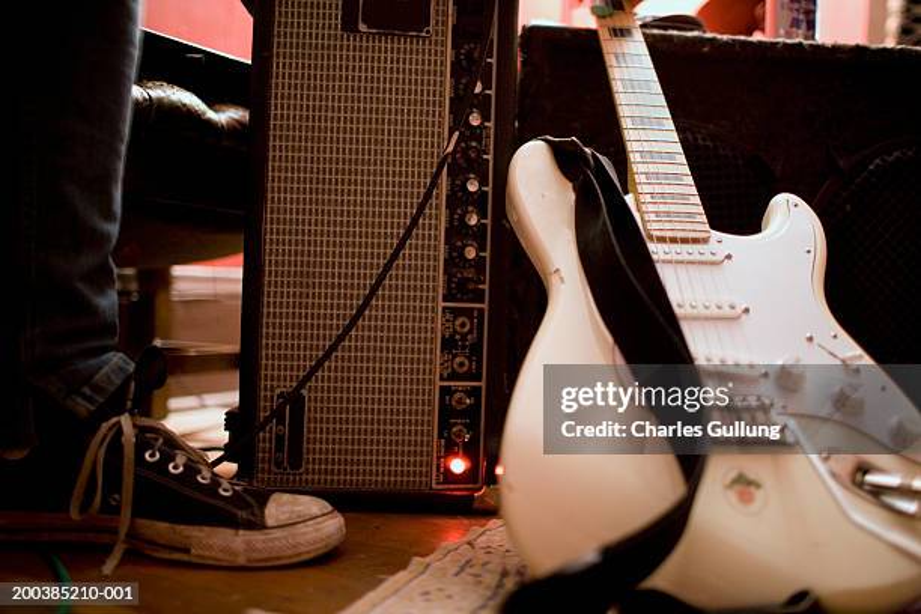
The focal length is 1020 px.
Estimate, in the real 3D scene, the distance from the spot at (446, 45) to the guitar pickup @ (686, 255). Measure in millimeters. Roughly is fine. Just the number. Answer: 393
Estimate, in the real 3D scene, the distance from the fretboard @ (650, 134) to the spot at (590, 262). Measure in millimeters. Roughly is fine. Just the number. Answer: 247
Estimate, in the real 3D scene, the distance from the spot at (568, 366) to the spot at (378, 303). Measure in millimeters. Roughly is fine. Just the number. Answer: 350
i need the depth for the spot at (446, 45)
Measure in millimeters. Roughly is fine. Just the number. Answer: 1168
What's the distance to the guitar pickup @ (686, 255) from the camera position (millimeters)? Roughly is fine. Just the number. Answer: 977
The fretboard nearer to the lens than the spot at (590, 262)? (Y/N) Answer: N
